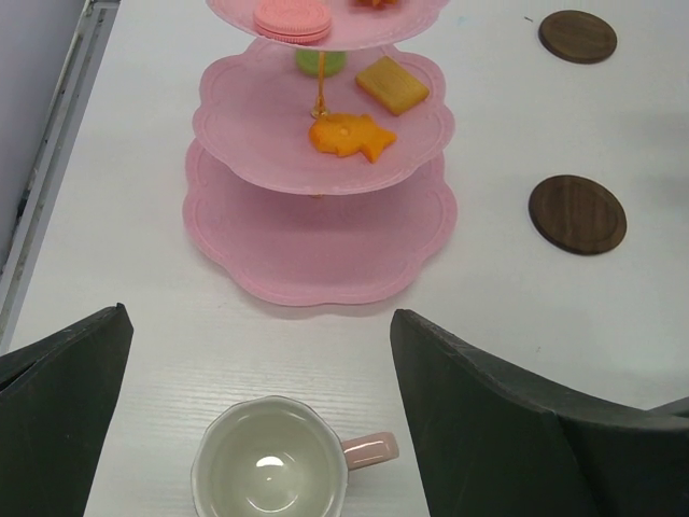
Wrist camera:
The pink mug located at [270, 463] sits 17.4 cm from the gripper's fingertips.
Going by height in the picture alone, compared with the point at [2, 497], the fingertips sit higher.
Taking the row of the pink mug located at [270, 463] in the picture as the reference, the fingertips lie above it.
